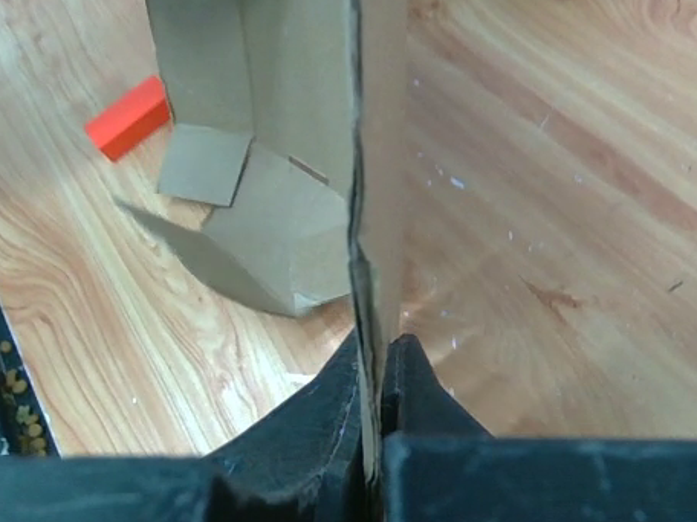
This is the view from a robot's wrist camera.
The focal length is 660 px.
**Question:** How far does the camera sit from point (413, 45)? Answer in a sentence.
**Answer:** Looking through the camera, point (413, 45) is about 35.4 cm away.

**Question:** How far does the camera sit from point (175, 312)? Answer in a sentence.
**Answer:** Looking through the camera, point (175, 312) is about 31.3 cm away.

**Question:** How far does the camera sit from point (22, 55)? Answer in a sentence.
**Answer:** Looking through the camera, point (22, 55) is about 45.9 cm away.

**Question:** How far does the camera sit from point (152, 382)? Answer in a sentence.
**Answer:** Looking through the camera, point (152, 382) is about 29.8 cm away.

**Question:** How far does the camera sit from point (682, 138)? Answer in a sentence.
**Answer:** Looking through the camera, point (682, 138) is about 27.6 cm away.

**Question:** How far does the camera sit from point (560, 315)? Answer in a sentence.
**Answer:** Looking through the camera, point (560, 315) is about 25.5 cm away.

